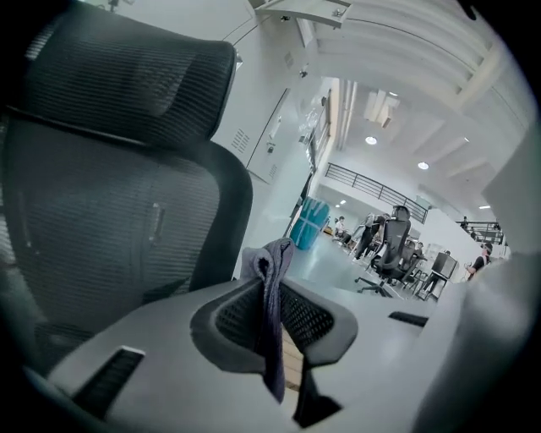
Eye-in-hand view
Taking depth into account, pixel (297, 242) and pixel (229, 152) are 226.2 cm apart.
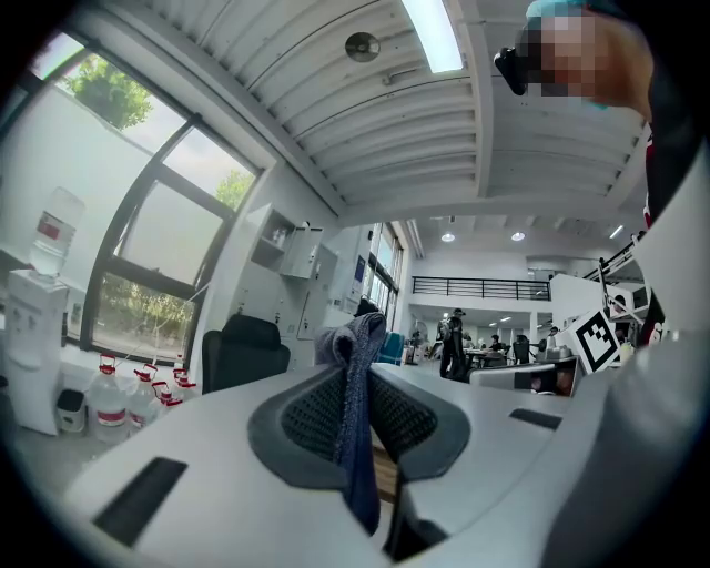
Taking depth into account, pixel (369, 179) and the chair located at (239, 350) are 229.1 cm apart.
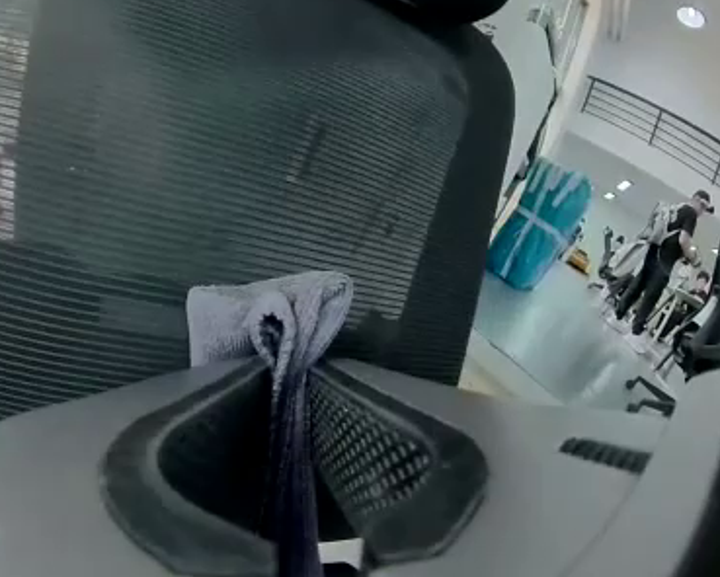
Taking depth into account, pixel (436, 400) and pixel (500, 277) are 249.1 cm apart.
